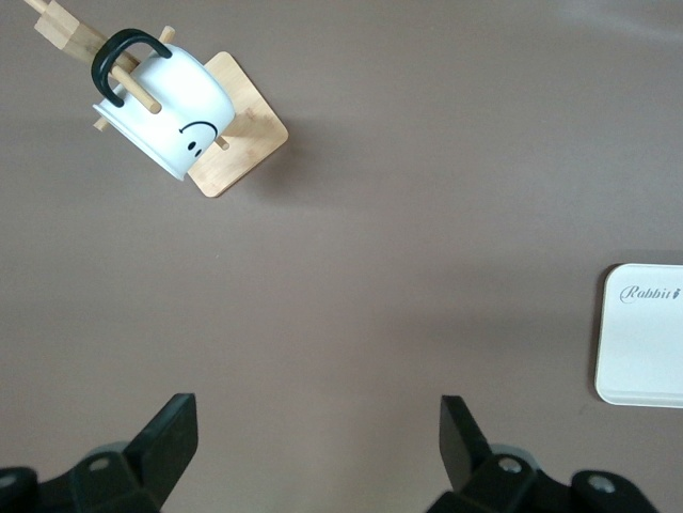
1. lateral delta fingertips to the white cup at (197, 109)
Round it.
Left: 0.12 m.
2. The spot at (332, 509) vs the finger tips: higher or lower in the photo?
Lower.
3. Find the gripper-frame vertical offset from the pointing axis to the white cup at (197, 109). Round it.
Up: 0.18 m.
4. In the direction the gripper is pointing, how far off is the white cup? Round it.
0.21 m.
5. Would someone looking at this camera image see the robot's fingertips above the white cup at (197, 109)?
No.
